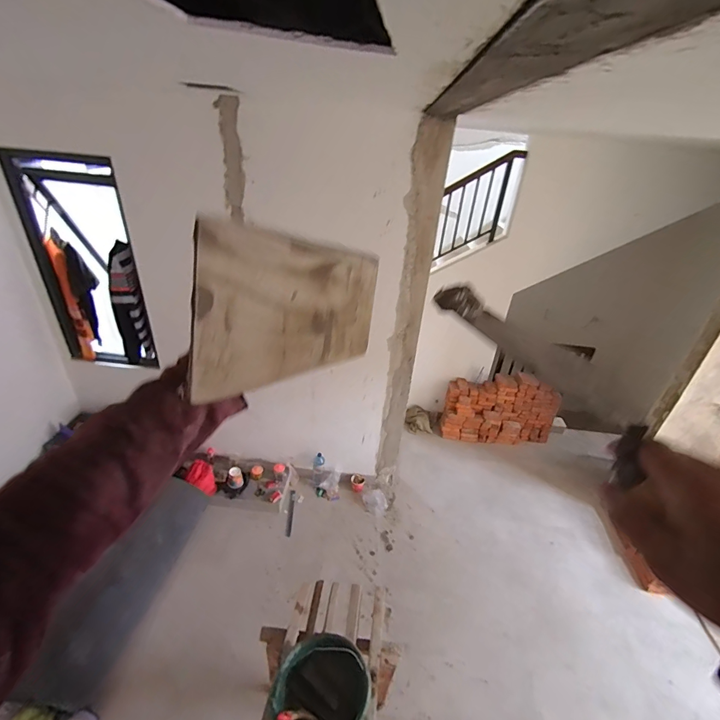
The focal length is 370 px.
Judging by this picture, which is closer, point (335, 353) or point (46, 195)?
point (335, 353)

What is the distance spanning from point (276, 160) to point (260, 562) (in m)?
2.287

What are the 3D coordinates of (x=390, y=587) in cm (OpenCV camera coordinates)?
(18.6, 137.8, 224.6)

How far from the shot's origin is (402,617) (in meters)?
2.106

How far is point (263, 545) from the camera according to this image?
2.375 m

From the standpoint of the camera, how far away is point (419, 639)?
1969 millimetres

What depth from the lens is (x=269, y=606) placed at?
6.849ft

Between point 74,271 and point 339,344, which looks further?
point 74,271

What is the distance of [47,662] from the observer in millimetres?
1666

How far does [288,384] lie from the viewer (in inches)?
100.42

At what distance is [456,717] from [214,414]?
224.0 cm

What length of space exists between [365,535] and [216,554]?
37.82 inches

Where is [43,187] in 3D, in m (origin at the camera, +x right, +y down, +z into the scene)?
(-1.783, -0.973, 2.129)

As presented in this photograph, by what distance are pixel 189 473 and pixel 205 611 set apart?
86.2cm

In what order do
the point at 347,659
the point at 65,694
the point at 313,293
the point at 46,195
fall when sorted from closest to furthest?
the point at 313,293, the point at 347,659, the point at 65,694, the point at 46,195

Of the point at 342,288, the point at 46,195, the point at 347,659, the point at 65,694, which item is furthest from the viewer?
the point at 46,195

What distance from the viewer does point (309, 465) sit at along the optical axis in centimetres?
281.7

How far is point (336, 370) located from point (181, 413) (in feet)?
6.903

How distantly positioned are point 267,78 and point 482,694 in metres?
3.073

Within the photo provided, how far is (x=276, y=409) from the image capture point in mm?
2662

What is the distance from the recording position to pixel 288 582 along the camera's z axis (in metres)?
2.191

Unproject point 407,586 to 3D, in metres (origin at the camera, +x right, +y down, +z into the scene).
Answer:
(0.285, 1.359, 2.217)

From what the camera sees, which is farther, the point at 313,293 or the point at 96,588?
the point at 96,588
